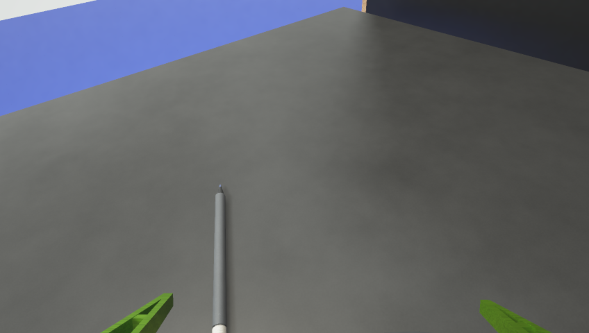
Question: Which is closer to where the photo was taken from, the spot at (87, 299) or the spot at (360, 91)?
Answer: the spot at (87, 299)

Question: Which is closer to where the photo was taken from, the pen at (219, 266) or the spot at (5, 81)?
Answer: the pen at (219, 266)

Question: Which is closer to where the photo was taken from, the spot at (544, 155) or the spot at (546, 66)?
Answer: the spot at (544, 155)

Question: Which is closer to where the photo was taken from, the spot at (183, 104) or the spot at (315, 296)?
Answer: the spot at (315, 296)

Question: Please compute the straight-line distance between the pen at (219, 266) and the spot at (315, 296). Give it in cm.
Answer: roughly 6.0 cm

